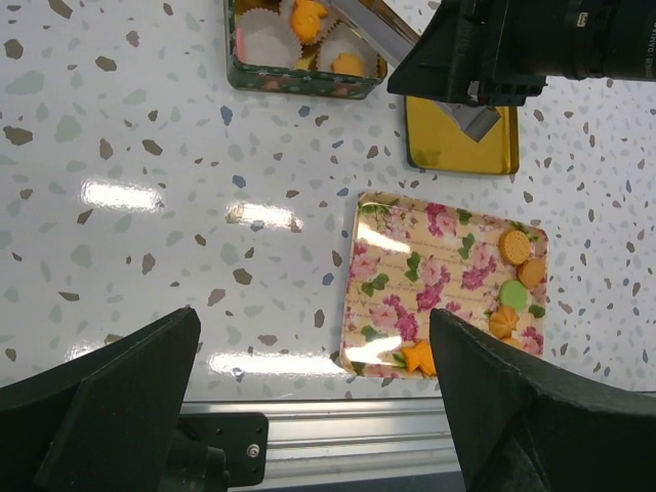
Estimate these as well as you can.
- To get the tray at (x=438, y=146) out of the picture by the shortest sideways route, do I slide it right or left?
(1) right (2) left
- (1) right
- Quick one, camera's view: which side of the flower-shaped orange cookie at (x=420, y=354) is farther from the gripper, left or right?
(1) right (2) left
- (1) right
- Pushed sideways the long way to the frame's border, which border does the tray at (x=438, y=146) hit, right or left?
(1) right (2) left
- (2) left
